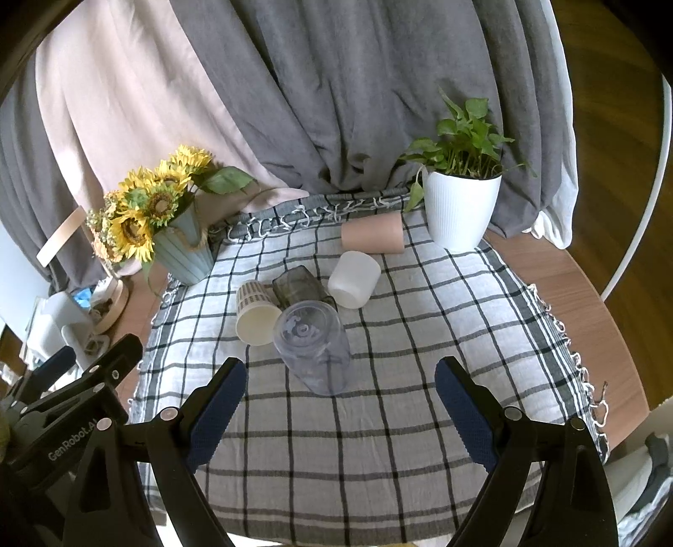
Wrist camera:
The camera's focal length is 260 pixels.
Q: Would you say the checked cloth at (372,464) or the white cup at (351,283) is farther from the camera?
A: That would be the white cup.
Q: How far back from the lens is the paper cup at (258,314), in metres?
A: 0.34 m or so.
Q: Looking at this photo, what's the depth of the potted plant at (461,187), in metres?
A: The depth is 0.33 m.
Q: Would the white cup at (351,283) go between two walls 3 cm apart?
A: no
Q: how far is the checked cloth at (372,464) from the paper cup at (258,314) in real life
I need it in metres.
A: 0.24 m or so.
